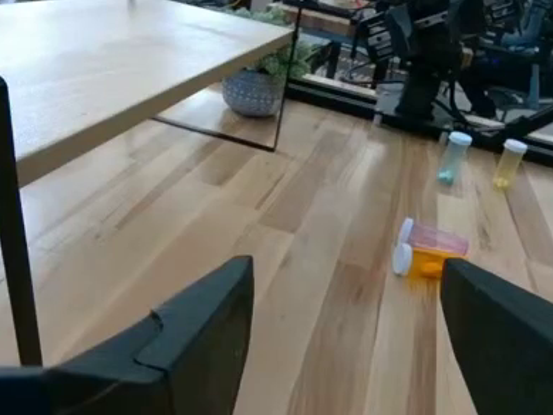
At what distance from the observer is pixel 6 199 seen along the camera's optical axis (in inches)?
6.58

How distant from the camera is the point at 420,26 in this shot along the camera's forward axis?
52.8 centimetres

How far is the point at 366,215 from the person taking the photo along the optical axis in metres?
0.473

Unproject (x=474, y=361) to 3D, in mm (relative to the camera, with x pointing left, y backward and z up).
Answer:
(-39, -88, -30)

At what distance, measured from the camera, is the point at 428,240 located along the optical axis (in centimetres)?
43.5

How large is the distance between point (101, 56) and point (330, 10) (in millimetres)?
1566

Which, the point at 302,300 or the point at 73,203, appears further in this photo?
the point at 73,203

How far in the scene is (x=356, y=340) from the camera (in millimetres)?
327

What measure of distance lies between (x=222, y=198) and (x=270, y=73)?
0.799 ft

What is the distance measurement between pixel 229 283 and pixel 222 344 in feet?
0.042

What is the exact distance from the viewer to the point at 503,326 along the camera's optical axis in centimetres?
7.7

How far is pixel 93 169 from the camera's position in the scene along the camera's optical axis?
47.3 cm

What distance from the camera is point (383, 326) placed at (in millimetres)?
342

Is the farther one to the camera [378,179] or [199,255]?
[378,179]

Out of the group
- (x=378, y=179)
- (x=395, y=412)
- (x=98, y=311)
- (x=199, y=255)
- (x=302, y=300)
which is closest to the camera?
(x=395, y=412)

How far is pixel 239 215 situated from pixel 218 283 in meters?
0.350

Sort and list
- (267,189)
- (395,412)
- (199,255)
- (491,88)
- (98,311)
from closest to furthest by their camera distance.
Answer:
(395,412) → (98,311) → (199,255) → (267,189) → (491,88)

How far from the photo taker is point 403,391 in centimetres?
29.5

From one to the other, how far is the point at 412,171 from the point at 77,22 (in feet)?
1.344

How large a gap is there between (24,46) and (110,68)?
6.0 centimetres

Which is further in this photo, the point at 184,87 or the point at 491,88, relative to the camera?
the point at 491,88

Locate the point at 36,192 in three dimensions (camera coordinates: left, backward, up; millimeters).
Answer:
(211, -424, 13)

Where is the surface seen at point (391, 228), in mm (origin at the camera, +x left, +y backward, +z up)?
(-117, -458, -21)
